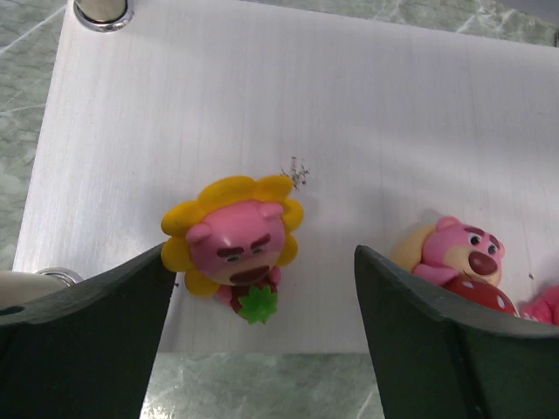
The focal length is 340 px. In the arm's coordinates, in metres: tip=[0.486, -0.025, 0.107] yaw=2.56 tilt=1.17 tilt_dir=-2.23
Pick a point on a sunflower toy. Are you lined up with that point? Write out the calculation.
Sunflower toy: pixel (238, 247)
Going straight down, the gripper lands at: (264, 252)
Error right in the image ~ -0.013 m
Error up in the image ~ -0.004 m
Image right, in the arm's axes = (cos(yaw), sin(yaw)) = (cos(2.56), sin(2.56)) = (-0.836, 0.549)
Image up, in the arm's axes = (-sin(yaw), cos(yaw)) = (-0.549, -0.836)
Move = error right * image right + error up * image up = -0.013 * (-0.836, 0.549) + (-0.004) * (-0.549, -0.836) = (0.013, -0.004) m
New position = tip + move = (0.486, -0.025) + (0.013, -0.004) = (0.499, -0.029) m
Distance to move = sqrt(0.013**2 + (-0.004)**2) = 0.014 m
Lined up (within 0.02 m)? 0.014 < 0.02, so yes
